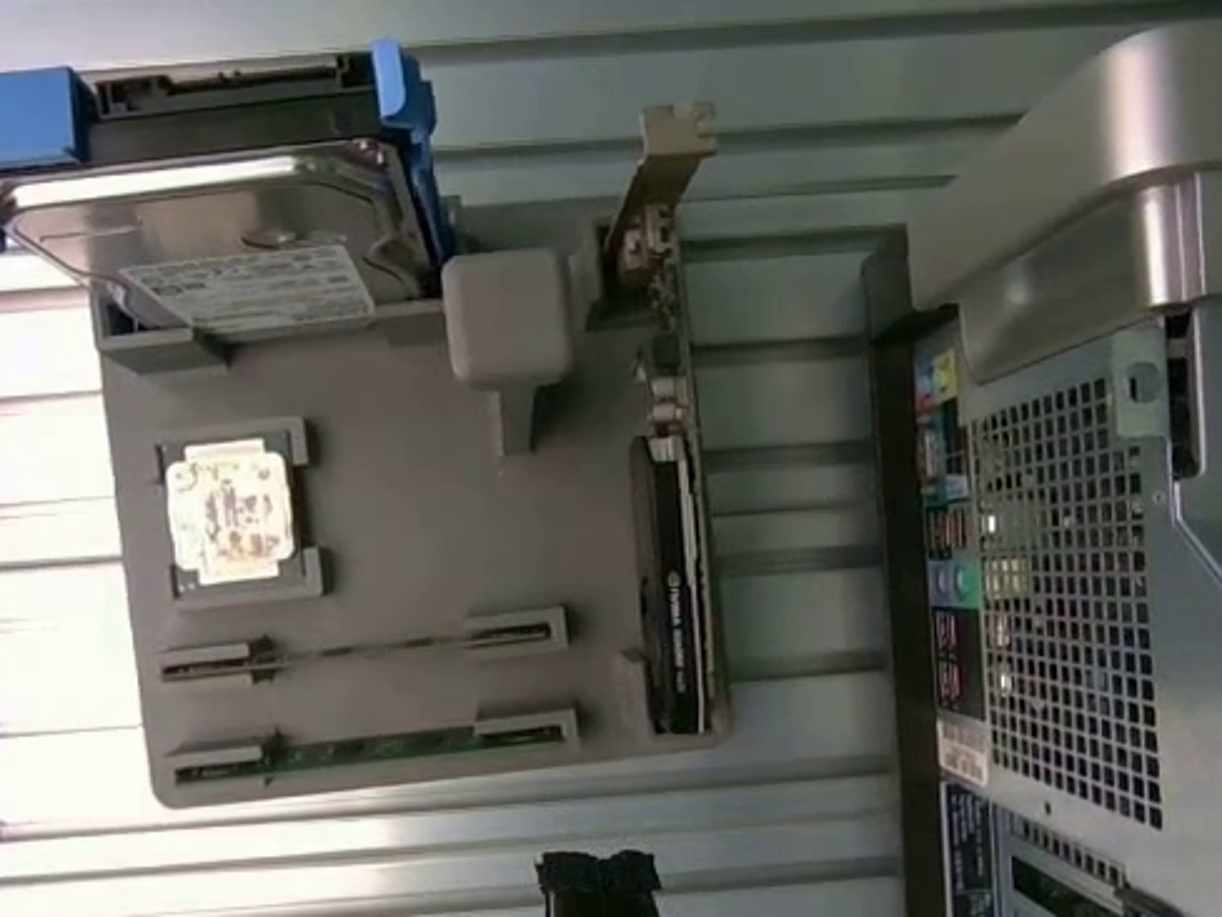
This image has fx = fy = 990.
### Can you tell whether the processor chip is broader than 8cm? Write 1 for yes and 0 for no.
0

